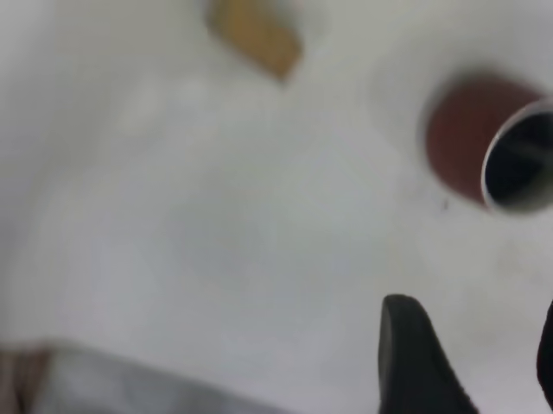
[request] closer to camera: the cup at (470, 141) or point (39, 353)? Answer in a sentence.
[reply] Measured from the camera, the closer of the cup at (470, 141) and point (39, 353) is the cup at (470, 141).
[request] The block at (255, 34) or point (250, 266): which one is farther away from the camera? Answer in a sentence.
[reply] Out of the block at (255, 34) and point (250, 266), the one further from the camera is point (250, 266).
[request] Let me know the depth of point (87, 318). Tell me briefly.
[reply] The range from the camera to point (87, 318) is 0.445 metres.
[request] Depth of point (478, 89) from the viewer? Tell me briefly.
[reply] The z-distance from the camera to point (478, 89) is 0.429 metres.
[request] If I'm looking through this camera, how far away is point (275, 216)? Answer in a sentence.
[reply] In this image, the depth of point (275, 216) is roughly 0.444 metres.
